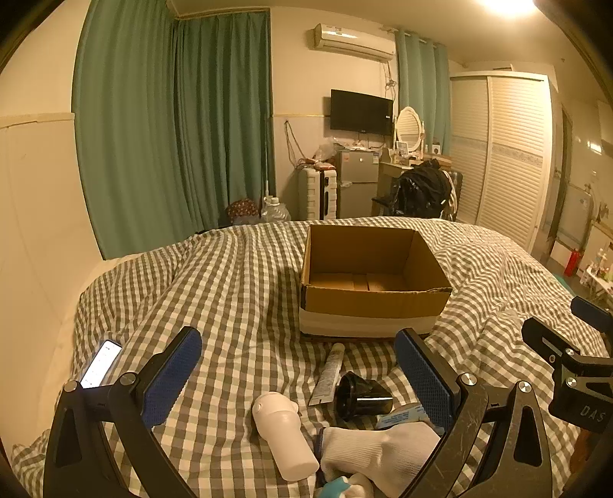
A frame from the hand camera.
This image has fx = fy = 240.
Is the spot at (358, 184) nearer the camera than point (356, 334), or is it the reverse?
Point (356, 334)

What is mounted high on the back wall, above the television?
A white air conditioner

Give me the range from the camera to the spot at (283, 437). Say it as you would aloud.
Seventeen centimetres

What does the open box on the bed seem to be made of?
It seems to be made of cardboard.

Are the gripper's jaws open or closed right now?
The grippers in view are open, with their jaws spread apart.

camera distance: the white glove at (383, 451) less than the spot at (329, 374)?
Yes

